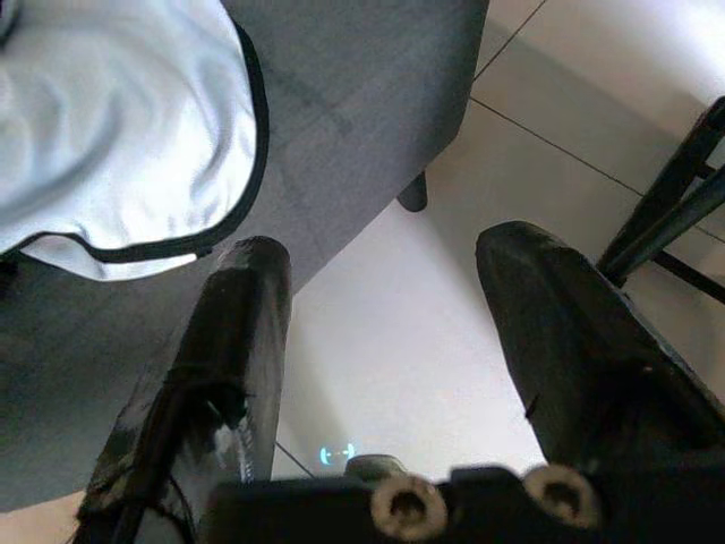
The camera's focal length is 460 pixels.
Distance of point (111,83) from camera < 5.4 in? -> no
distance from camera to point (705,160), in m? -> 0.643 m
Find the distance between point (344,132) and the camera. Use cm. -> 27.6 cm
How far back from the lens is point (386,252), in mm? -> 629 mm
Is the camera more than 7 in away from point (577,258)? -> no
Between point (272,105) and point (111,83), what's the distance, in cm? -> 7.8 cm
